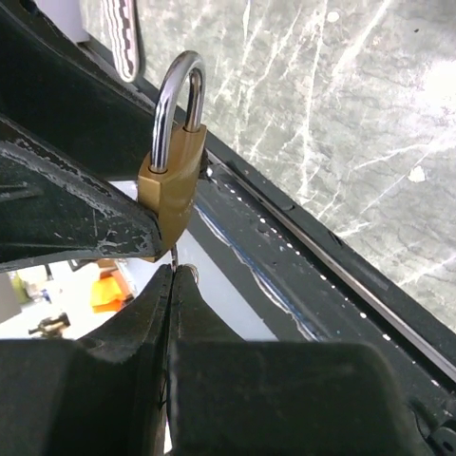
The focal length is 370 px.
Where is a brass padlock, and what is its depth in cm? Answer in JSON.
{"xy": [167, 180], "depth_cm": 9.7}
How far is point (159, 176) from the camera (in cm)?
9.8
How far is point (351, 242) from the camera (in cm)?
26.4
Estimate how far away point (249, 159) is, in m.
0.34
